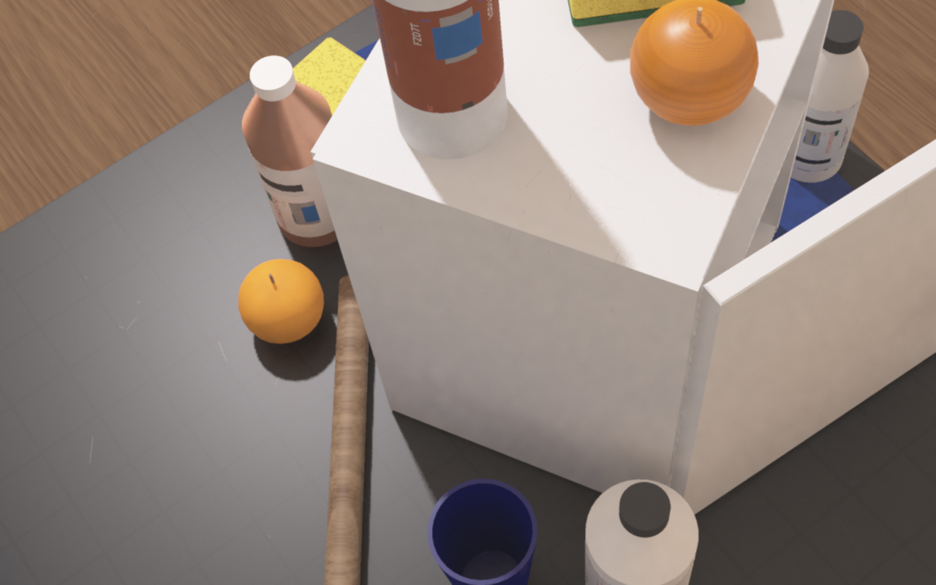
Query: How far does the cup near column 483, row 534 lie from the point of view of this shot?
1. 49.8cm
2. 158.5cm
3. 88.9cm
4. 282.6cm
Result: 3.
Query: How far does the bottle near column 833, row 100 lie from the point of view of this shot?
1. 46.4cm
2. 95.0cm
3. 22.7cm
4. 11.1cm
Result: 2.
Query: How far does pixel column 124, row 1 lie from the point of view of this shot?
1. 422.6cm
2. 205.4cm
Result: 2.
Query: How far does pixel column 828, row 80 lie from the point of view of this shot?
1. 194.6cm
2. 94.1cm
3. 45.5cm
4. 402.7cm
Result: 2.
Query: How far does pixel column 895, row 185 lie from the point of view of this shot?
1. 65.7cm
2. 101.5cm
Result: 1.
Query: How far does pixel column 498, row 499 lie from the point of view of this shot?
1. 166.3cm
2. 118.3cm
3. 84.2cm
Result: 3.
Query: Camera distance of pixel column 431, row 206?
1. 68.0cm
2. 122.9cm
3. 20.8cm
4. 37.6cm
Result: 1.
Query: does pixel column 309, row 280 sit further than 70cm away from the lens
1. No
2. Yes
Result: 2.
